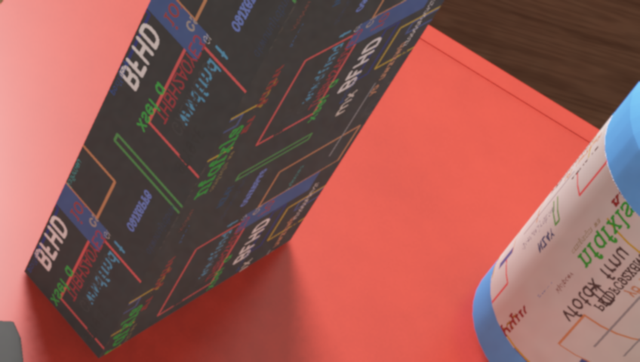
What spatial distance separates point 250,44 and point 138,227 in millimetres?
91

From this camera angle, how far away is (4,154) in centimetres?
64.2

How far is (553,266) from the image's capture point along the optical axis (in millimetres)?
630

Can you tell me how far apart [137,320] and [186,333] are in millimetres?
27

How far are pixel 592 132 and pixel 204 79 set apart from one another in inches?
11.09

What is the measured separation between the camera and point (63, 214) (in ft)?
1.927

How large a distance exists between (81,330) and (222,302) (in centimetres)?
5.5

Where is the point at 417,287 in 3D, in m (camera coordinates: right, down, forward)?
(0.035, 0.038, 0.676)

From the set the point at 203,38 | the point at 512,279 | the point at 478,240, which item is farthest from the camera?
the point at 478,240

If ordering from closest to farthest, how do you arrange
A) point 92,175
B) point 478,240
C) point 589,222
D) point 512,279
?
1. point 92,175
2. point 589,222
3. point 512,279
4. point 478,240

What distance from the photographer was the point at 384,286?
26.41 inches

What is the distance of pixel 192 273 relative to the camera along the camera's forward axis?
0.608 m

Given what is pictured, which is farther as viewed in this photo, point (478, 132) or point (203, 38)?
point (478, 132)

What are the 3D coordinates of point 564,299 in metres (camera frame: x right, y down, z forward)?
(0.081, 0.040, 0.630)

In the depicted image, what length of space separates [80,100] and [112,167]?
4.49 inches

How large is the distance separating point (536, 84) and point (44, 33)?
0.770m

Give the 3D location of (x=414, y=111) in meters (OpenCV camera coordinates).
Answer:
(0.036, -0.027, 0.728)

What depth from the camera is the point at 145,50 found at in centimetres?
52.7

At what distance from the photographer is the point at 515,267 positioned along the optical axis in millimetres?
652

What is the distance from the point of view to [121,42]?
693 mm

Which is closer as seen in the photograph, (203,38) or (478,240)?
(203,38)

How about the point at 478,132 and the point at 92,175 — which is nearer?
the point at 92,175

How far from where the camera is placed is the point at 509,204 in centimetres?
71.8
